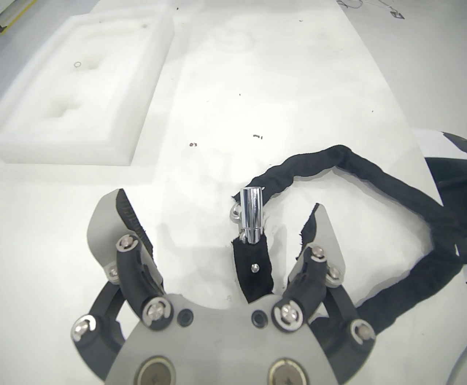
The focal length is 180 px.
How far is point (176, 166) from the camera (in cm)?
20.3
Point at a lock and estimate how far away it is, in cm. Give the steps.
Pixel: (251, 214)
Edge pixels: (246, 187), (247, 242)
Apparent size = √((247 - 246)² + (242 - 187)²) = 55 px
Physical size ≈ 4.5 cm
Distance = focal length · physical size / apparent size = 180 · 4.5 / 55 = 14.7 cm
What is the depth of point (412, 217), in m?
0.167
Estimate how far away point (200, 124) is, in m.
0.226
